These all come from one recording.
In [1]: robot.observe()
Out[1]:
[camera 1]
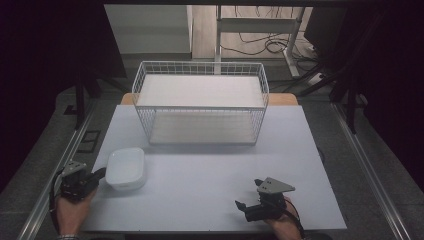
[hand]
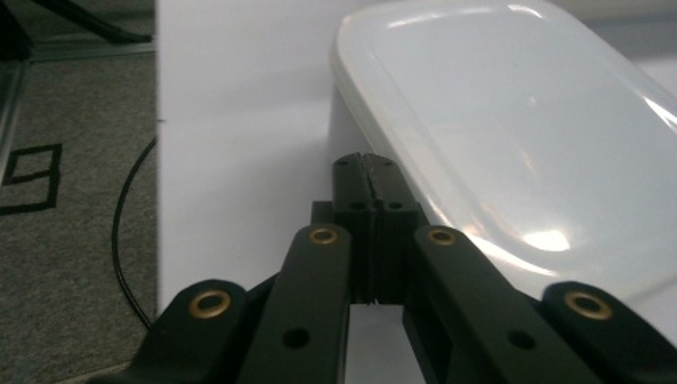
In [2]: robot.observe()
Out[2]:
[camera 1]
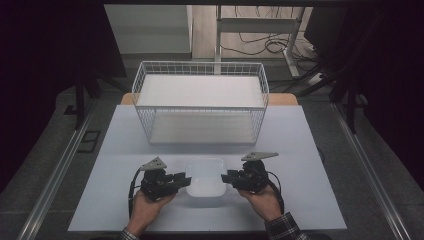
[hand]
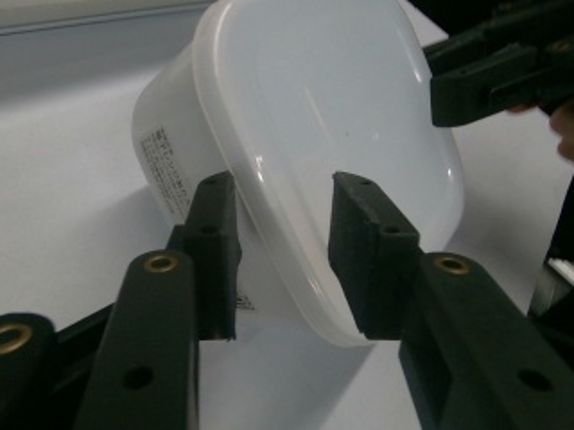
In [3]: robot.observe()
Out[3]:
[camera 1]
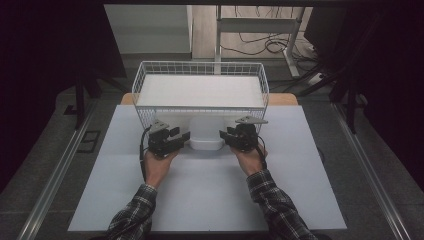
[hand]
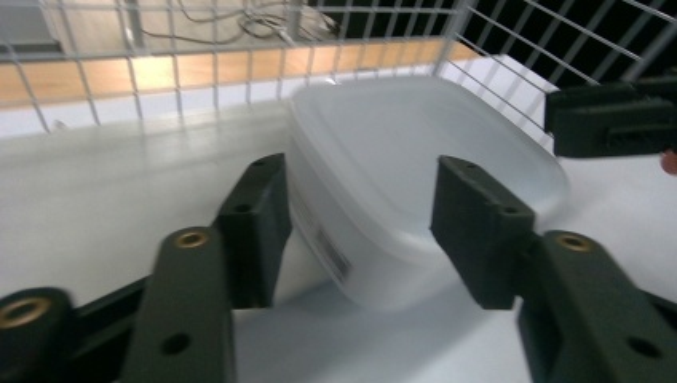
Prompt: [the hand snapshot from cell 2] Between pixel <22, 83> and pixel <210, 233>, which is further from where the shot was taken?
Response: Pixel <22, 83>, by depth.

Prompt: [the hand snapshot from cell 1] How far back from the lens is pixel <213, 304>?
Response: Close to 62 millimetres.

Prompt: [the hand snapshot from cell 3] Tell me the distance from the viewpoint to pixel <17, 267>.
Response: Maybe 145 millimetres.

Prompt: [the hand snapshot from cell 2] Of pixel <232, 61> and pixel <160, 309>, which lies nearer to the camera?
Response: Should be pixel <160, 309>.

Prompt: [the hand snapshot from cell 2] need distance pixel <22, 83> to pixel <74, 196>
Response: Roughly 68 millimetres in a straight line.

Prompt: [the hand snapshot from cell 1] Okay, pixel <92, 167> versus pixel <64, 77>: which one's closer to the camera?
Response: pixel <92, 167>

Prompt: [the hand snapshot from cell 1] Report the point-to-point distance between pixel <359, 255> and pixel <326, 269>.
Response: Around 21 millimetres, point to point.

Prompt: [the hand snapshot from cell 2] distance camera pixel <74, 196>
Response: Pixel <74, 196> sits about 156 millimetres away.

